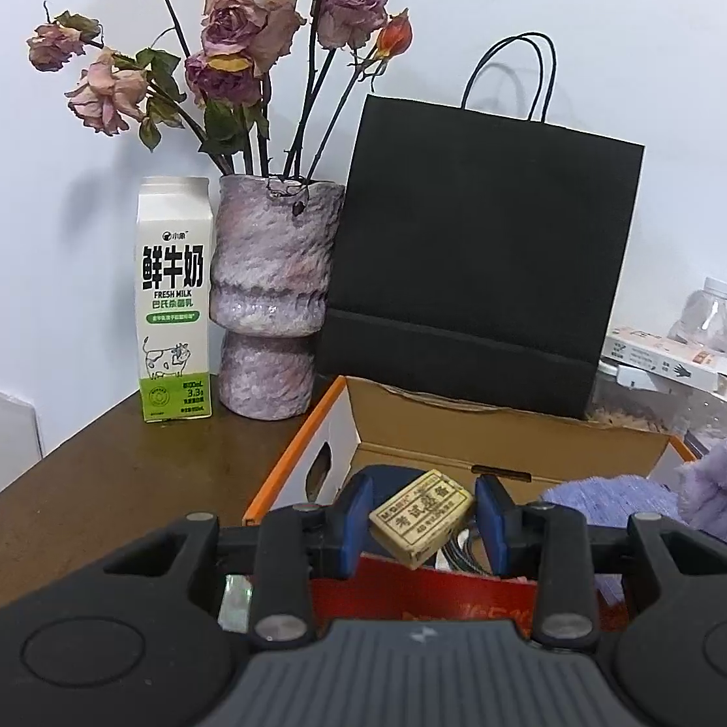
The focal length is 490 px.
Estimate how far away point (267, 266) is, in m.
0.409
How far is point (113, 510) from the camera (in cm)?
29.8
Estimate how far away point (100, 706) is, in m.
0.036
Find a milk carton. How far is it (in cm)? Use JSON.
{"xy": [175, 303], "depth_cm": 39.9}
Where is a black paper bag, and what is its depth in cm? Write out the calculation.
Location: (480, 270)
Edges: (339, 229), (617, 284)
Apparent size = √((617 - 339)² + (284 - 229)²) = 283 px
Real size ≈ 24.8 cm
Depth = focal length × real size / apparent size = 490 × 24.8 / 283 = 42.9 cm
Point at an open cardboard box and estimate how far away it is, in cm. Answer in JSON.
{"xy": [513, 434], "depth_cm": 43.9}
